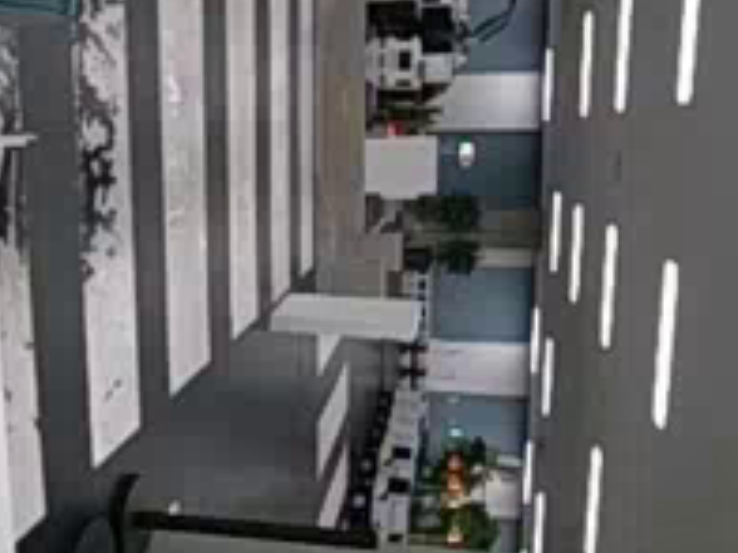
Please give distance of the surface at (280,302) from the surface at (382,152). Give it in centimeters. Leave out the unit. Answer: 383.3
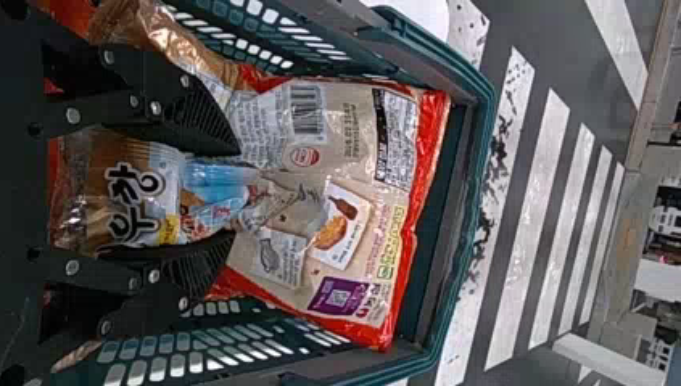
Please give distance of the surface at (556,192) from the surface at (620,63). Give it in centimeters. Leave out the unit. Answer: 187.3
